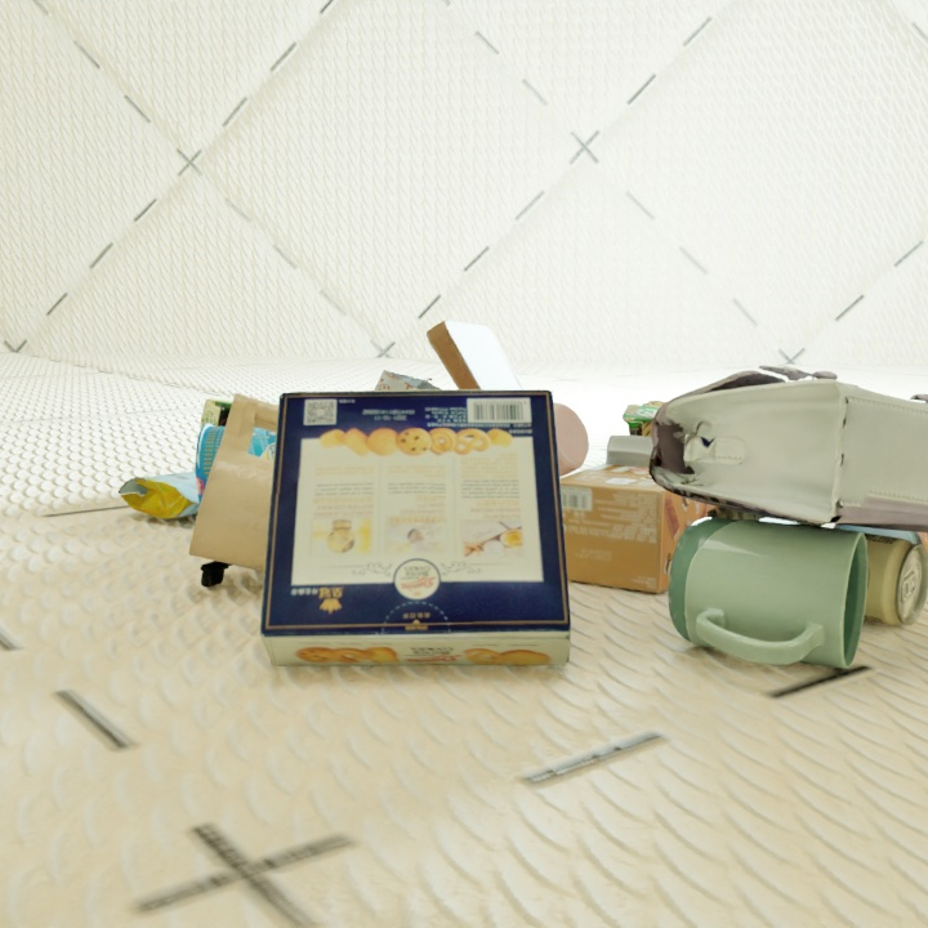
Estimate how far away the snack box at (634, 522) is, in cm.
90.9
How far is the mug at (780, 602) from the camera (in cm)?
71.2
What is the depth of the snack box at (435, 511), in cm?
73.6
